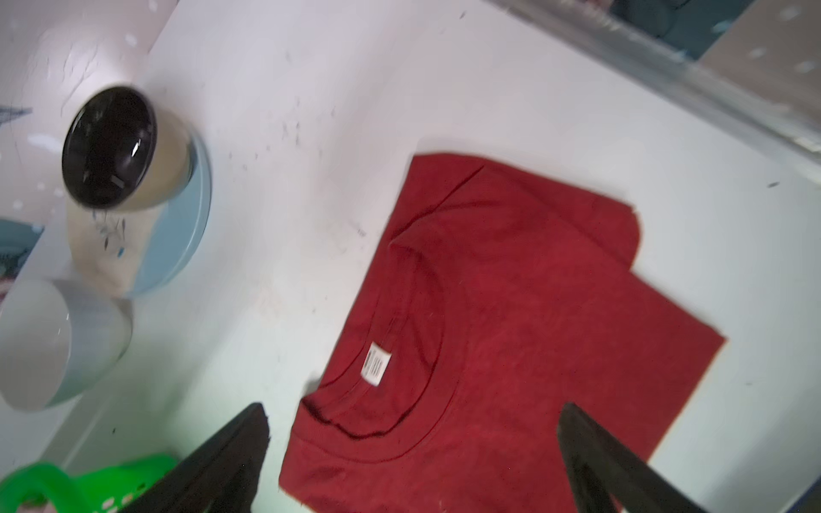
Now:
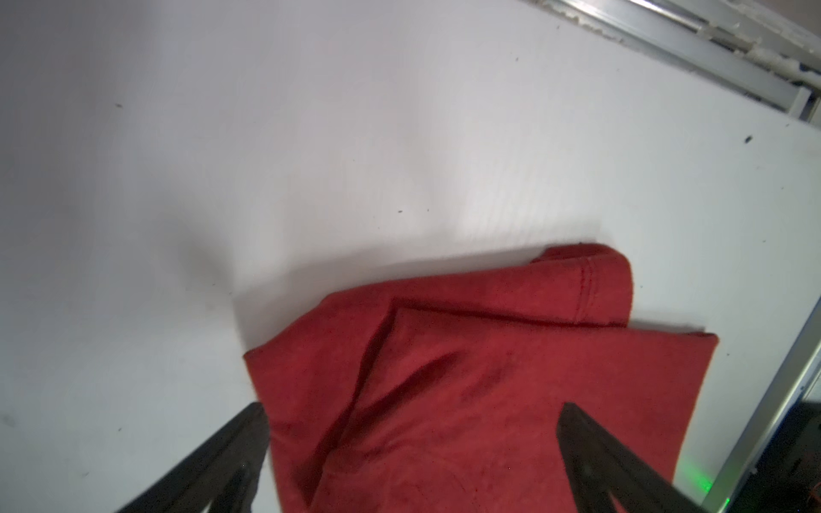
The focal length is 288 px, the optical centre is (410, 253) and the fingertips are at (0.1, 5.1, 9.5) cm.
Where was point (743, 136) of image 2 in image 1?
[767, 182]
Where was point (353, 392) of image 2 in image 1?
[444, 197]
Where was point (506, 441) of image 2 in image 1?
[509, 295]
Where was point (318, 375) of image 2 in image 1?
[433, 183]
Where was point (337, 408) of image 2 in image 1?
[433, 201]
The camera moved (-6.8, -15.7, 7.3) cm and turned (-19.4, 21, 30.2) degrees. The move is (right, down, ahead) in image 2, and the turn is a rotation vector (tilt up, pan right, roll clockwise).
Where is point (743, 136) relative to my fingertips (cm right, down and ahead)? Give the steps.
Same point in image 1: (767, 182)
Lens distortion: small
Corrected for the turn = (767, 182) rotated by (19.4, -21, -30.2) degrees = (534, -34)
Parallax in x = 534 − 743 = -209 px
Pixels from centre = 534 − 410 = 124 px
Depth = (focal length × move right − pixels from centre × move ahead) / parallax = (288 × (-6.8) − 124 × 7.3) / (-209) = (-1958.4 − 905.2) / (-209) = -2863.6 / (-209) = 13.7 cm
Right of the camera ≈ 15.9 cm
Down from the camera ≈ -5.2 cm
From the fingertips = (right, down, depth) − fingertips = (15.9, -5.2, 13.7) − (0.1, 5.1, 9.5) = (15.8, -10.3, 4.2) cm
Between the fingers? no
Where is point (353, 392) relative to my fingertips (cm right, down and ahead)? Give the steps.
Same point in image 1: (444, 197)
Lens distortion: small
Corrected for the turn = (444, 197) rotated by (19.4, -21, -30.2) degrees = (269, 101)
Parallax in y = 101 − 392 = -291 px
Pixels from centre = 101 − 253 = -152 px
Depth = (focal length × move down − pixels from centre × move ahead) / parallax = (288 × (-15.7) − (-152) × 7.3) / (-291) = (-4521.6 − (-1109.6)) / (-291) = -3412 / (-291) = 11.7 cm
Right of the camera ≈ -2.4 cm
Down from the camera ≈ 5.3 cm
From the fingertips = (right, down, depth) − fingertips = (-2.4, 5.3, 11.7) − (0.1, 5.1, 9.5) = (-2.5, 0.2, 2.2) cm
Between the fingers? no
